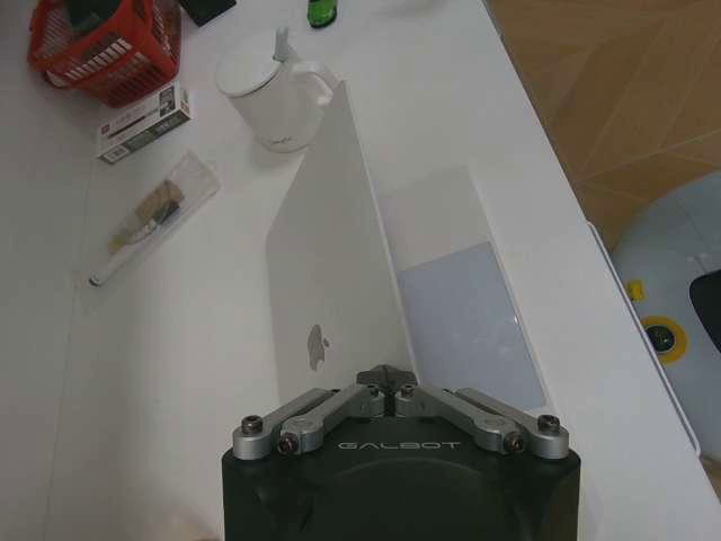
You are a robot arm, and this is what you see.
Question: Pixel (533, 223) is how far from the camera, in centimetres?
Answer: 36.8 centimetres

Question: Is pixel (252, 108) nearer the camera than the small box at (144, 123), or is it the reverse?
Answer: pixel (252, 108)

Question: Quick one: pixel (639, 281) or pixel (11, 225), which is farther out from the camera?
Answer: pixel (639, 281)

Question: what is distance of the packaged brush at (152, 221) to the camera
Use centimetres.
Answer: 53.1 centimetres

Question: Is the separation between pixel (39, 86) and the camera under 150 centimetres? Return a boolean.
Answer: true

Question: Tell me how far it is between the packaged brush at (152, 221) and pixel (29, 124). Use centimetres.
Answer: 23.0 centimetres

